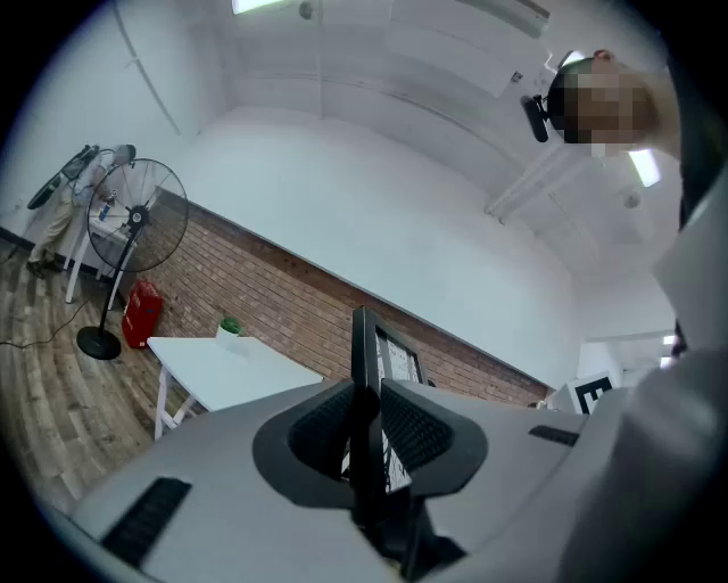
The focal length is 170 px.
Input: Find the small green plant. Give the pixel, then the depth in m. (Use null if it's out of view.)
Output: x=229, y=328, 0.69 m
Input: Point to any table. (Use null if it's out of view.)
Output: x=233, y=364
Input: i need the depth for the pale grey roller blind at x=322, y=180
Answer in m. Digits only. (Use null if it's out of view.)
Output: null
